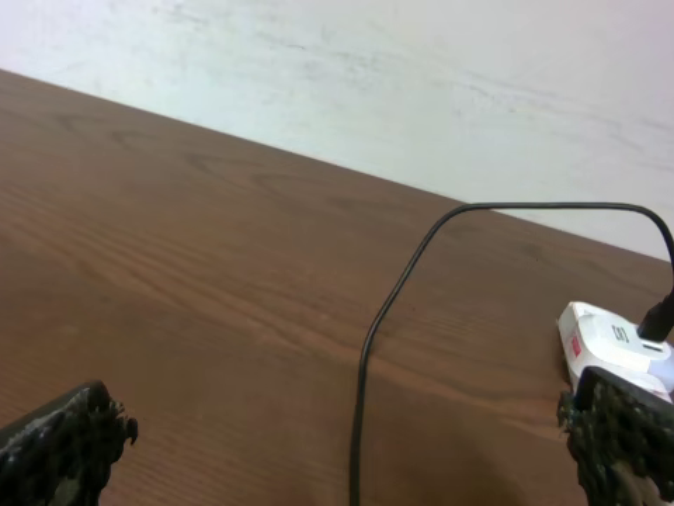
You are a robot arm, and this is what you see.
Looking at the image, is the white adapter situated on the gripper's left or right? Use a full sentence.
Horizontally, the white adapter is offset from the gripper to the right.
